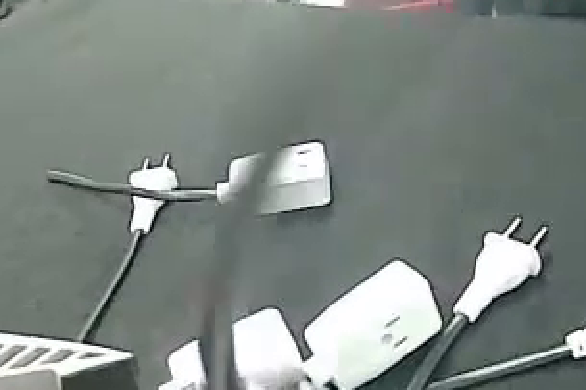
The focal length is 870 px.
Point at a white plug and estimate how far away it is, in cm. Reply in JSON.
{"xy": [387, 317], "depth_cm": 32.0}
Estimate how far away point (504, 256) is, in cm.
33.7
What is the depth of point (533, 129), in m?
0.40
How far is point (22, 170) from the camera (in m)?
0.50
